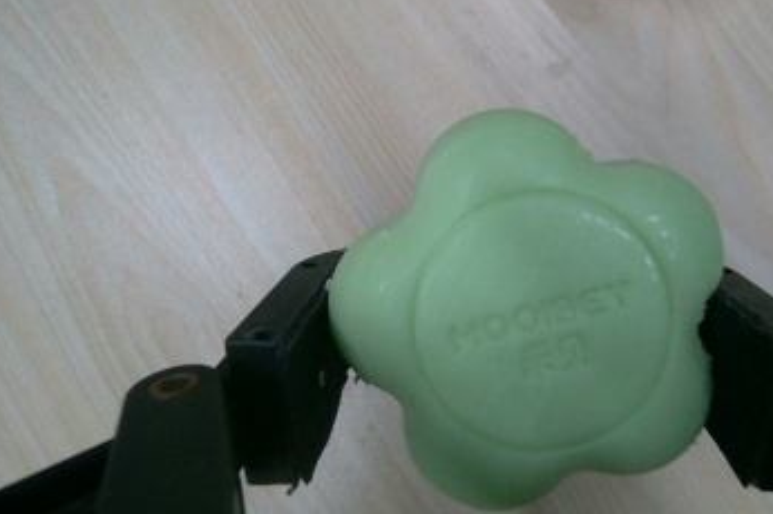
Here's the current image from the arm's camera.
What is the depth value of the green flower-shaped soap bar located at (517, 298)? I need it in mm. Format: JSON
=> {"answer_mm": 67}
Planning a pinch grasp on the green flower-shaped soap bar located at (517, 298): how wide is it? I need it in mm. Format: JSON
=> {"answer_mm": 55}
